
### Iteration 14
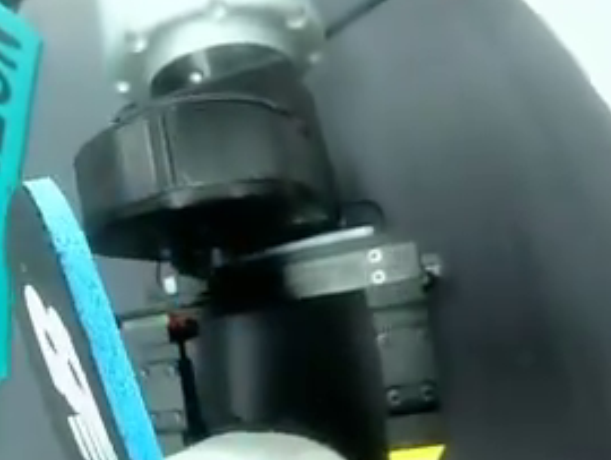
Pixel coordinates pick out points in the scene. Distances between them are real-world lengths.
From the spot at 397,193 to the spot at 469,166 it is 1.7 inches.
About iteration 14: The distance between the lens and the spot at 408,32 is 11.6 inches.

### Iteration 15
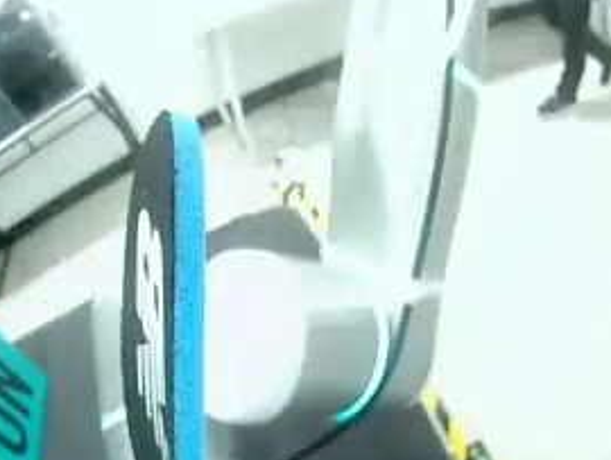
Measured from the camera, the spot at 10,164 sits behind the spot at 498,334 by 48.5 inches.
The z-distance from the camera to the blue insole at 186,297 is 3.4 inches.
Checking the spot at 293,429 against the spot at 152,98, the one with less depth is the spot at 293,429.

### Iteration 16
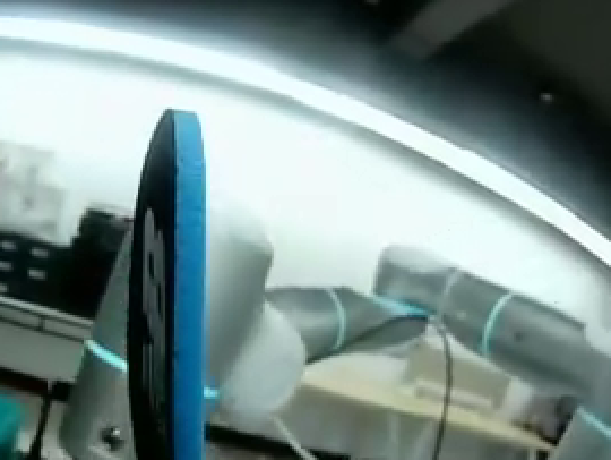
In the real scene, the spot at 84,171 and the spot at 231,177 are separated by 39.0 inches, point to point.
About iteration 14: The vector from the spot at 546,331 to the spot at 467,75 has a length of 6.0 inches.
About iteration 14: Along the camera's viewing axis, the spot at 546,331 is 7.7 inches out.
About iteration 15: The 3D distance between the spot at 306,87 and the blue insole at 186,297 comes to 121.1 inches.
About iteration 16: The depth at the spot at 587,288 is 159.0 inches.
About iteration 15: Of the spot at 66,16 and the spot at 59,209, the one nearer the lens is the spot at 66,16.
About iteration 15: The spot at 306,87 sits 118.7 inches from the camera.
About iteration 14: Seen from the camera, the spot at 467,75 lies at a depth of 10.5 inches.
